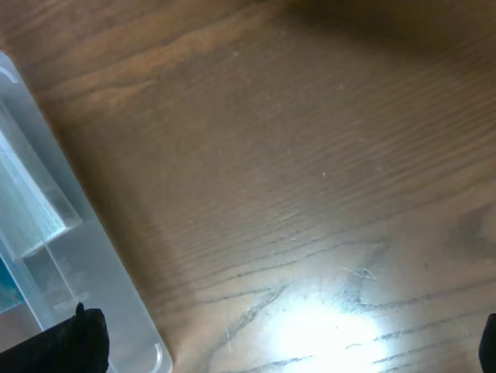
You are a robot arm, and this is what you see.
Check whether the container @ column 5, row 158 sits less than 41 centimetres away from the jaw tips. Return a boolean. True
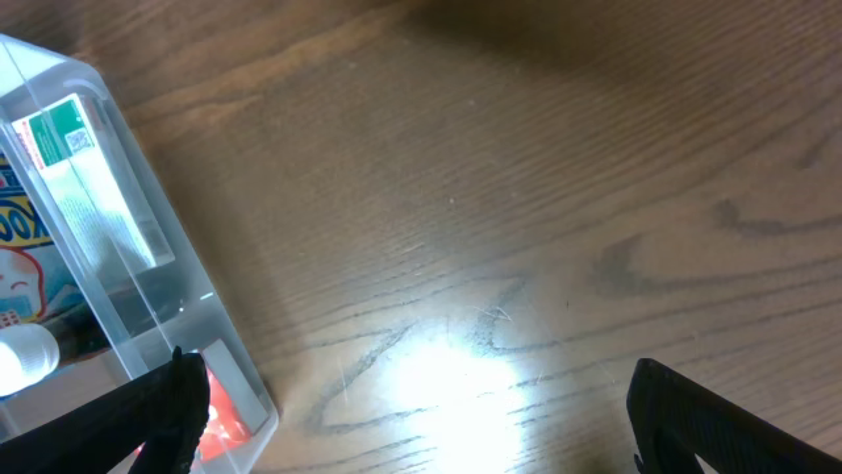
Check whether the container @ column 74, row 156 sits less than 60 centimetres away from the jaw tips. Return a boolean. True
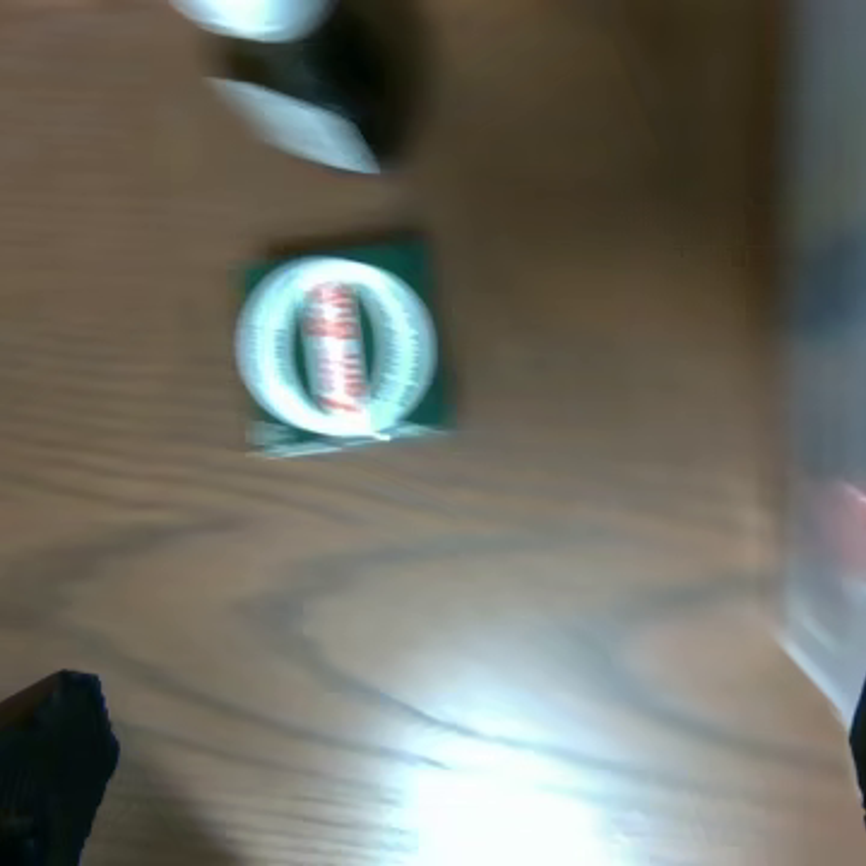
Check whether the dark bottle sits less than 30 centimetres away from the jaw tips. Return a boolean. True
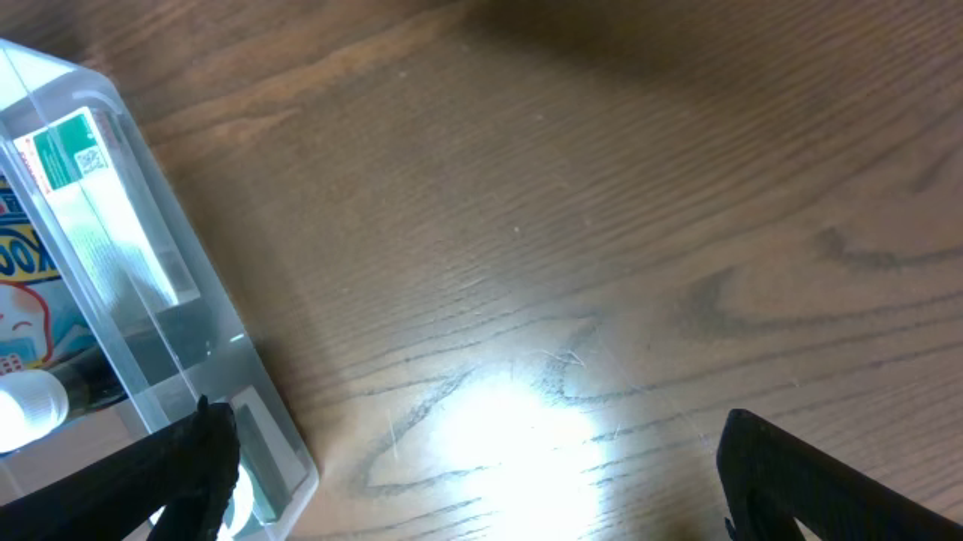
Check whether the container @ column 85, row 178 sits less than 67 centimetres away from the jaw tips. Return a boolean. True
